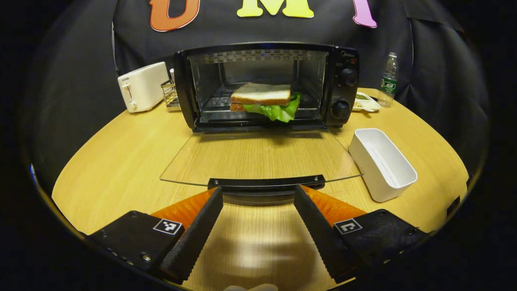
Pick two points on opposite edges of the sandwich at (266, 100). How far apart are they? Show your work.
Physical span ≈ 12.2 cm
Endpoints: (231, 95), (298, 105)
Span in the image = √((298 - 231)² + (105 - 95)²) = 68 px
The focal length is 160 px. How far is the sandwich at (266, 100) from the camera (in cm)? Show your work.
Distance = focal length · physical span / span in the image = 160 · 12.2 / 68 = 28.7 cm
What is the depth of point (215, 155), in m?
0.276
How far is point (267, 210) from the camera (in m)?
0.176
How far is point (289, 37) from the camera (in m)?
0.547
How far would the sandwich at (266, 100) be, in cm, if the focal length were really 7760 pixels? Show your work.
Distance = focal length · physical span / span in the image = 7760 · 12.2 / 68 = 1392.2 cm
